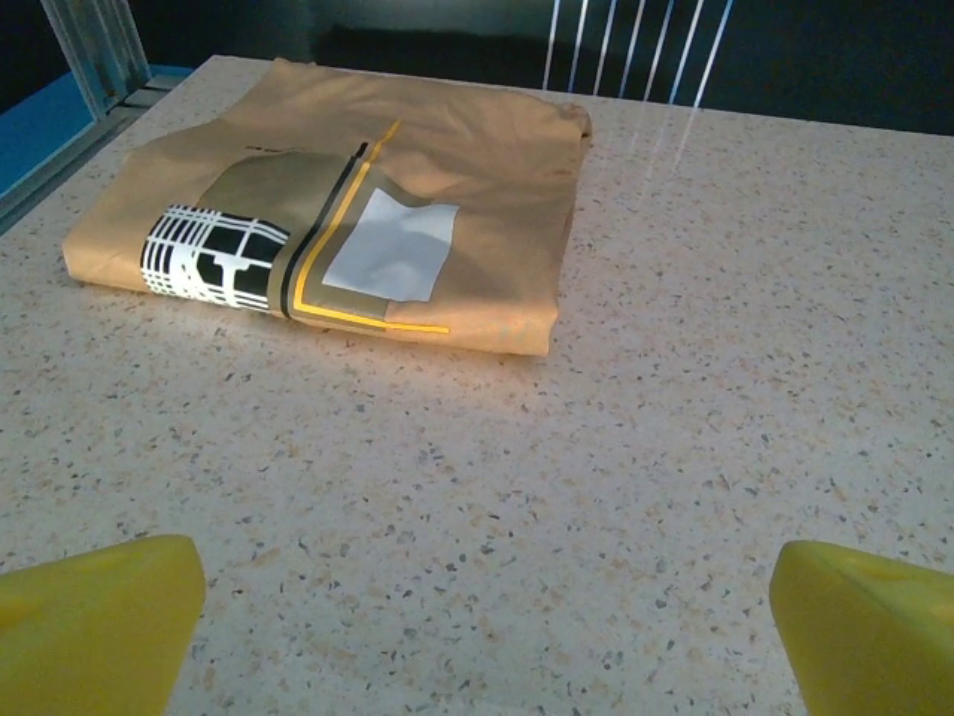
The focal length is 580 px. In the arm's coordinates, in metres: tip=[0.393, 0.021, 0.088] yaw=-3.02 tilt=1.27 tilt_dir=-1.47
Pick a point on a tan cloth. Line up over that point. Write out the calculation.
Tan cloth: at (395, 208)
Where the gripper would land: (459, 706)
Error right in the picture ≈ -0.037 m
Error up in the picture ≈ 0.182 m
Picture right, in the arm's axes = (cos(yaw), sin(yaw)) = (cos(-3.02), sin(-3.02)) = (-0.993, -0.121)
Picture up, in the arm's axes = (-sin(yaw), cos(yaw)) = (0.121, -0.993)
Move = error right × picture right + error up × picture up = -0.037 × (-0.993, -0.121) + 0.182 × (0.121, -0.993) = (0.059, -0.176) m
New position = tip + move = (0.393, 0.021) + (0.059, -0.176) = (0.452, -0.155) m
Distance to move = √(0.059² + (-0.176)²) = 0.186 m
Lined up already (within 0.02 m)? 0.186 ≥ 0.02, so no
